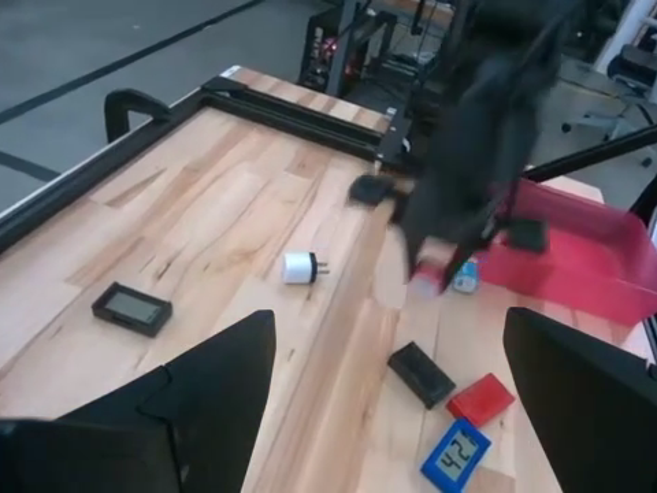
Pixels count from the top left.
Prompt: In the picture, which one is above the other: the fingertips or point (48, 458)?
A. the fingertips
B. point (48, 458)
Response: A

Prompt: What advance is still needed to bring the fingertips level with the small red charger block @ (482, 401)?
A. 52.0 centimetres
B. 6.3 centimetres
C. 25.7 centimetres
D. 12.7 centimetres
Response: C

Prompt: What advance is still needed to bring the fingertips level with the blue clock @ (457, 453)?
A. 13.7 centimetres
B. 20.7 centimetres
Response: B

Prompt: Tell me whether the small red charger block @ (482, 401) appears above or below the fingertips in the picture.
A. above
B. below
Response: B

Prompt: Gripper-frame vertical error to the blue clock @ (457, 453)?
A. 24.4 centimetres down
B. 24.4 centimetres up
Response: A

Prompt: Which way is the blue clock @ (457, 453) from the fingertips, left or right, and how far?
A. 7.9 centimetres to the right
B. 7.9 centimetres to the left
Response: A

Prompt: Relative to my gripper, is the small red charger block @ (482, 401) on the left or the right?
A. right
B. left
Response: A

